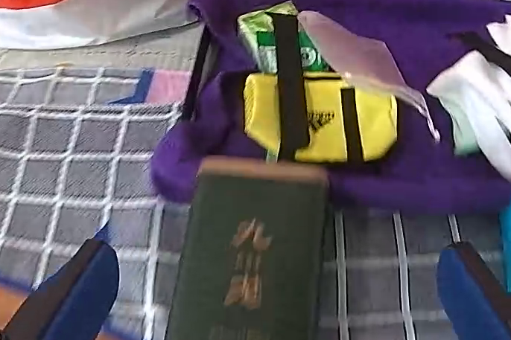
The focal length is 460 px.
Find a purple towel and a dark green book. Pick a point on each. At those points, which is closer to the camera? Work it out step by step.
Purple towel: pixel (419, 176), depth: about 32.6 cm
Dark green book: pixel (246, 294), depth: about 22.7 cm
Comparison: 22.7 < 32.6
Answer: dark green book
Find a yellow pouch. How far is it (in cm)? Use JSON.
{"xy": [353, 122], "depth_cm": 32.4}
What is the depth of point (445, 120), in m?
0.36
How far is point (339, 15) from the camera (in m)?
0.42
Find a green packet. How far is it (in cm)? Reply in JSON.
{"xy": [254, 24], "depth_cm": 37.7}
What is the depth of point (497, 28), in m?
0.34
